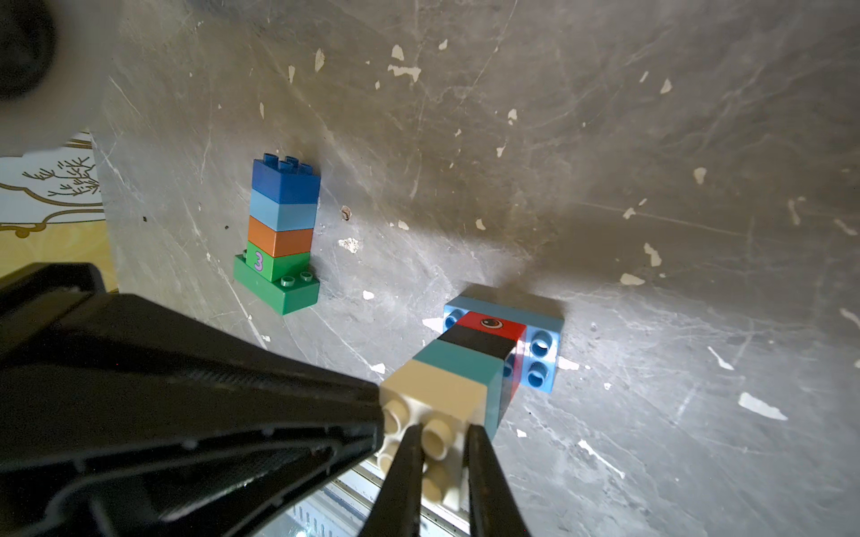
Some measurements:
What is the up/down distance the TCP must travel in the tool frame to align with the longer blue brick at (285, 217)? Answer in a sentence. The up/down offset of the longer blue brick at (285, 217) from the tool axis, in the gripper's own frame, is 2.7 cm up.
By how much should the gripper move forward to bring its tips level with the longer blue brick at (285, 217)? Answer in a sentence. Counting only the direction the gripper points, the longer blue brick at (285, 217) is ahead of the jaw tips by 13.1 cm.
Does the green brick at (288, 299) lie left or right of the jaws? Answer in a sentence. To line up with the green brick at (288, 299), the gripper must shift left.
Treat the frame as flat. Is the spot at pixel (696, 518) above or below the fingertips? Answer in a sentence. In the frame, the spot at pixel (696, 518) is below the fingertips.
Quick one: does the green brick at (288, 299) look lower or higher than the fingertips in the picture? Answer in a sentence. In the picture, the green brick at (288, 299) appears higher than the fingertips.
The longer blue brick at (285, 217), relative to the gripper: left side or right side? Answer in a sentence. From the hand's current position, the longer blue brick at (285, 217) is to the left.
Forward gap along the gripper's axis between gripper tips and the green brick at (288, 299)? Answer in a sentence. Looking down the gripper's axis, the fingertips are behind the green brick at (288, 299) by 12.1 cm.
